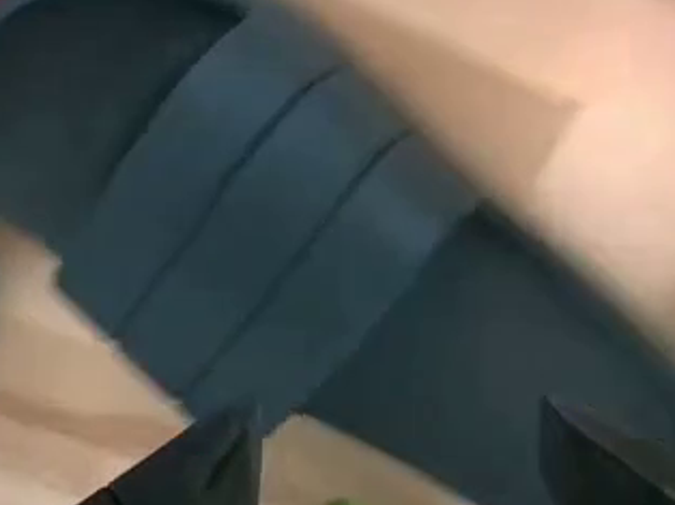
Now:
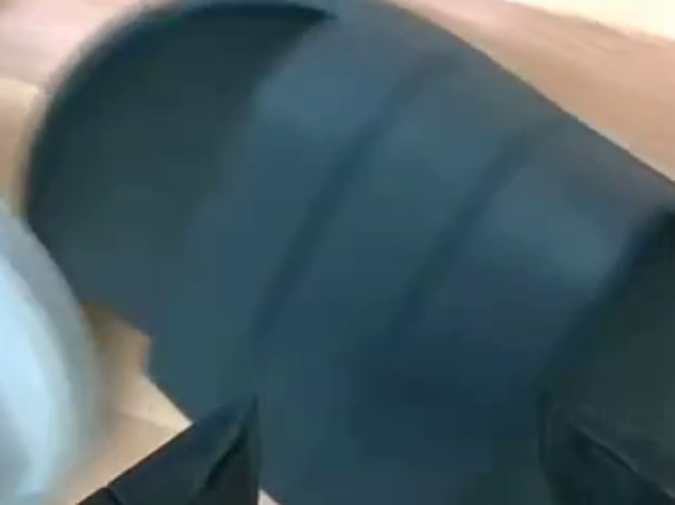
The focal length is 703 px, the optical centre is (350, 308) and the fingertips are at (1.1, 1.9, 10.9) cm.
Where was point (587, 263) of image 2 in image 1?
[418, 241]
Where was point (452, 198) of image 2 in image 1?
[332, 187]
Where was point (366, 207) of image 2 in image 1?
[262, 185]
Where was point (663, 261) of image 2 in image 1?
[461, 241]
